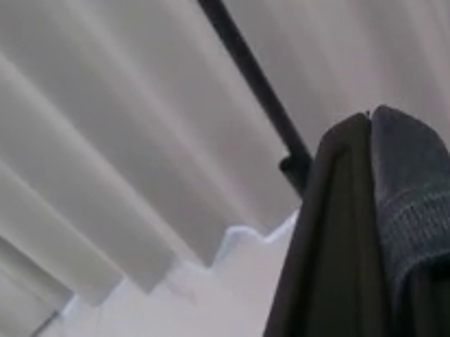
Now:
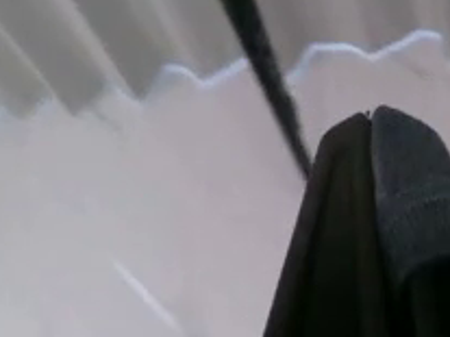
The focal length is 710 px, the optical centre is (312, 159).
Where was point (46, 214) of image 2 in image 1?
out of view
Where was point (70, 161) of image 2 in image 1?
out of view
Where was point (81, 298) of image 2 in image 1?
out of view
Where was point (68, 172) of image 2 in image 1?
out of view
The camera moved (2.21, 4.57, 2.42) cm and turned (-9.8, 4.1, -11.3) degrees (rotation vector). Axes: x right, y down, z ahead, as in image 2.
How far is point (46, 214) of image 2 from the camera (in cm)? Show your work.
Match in image 1: out of view, so can't triangulate
Depth ~ 161.6 cm
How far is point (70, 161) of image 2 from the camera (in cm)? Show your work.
Match in image 1: out of view, so can't triangulate
Depth ~ 169.0 cm
